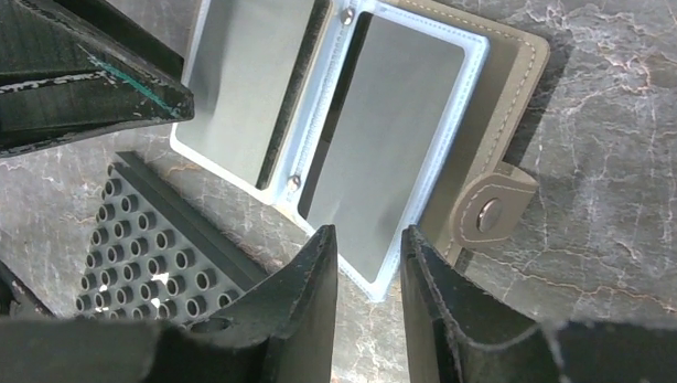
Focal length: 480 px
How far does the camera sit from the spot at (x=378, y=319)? Roughly 19.7 centimetres.
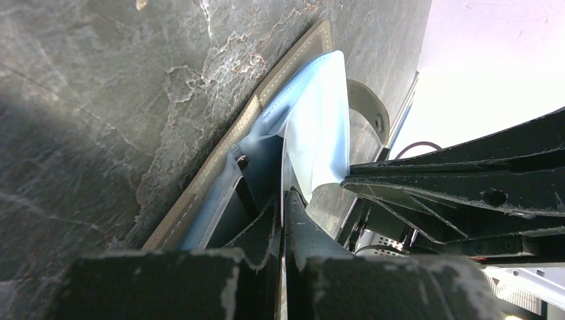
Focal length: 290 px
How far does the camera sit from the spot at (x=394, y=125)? Roughly 49.4 centimetres.
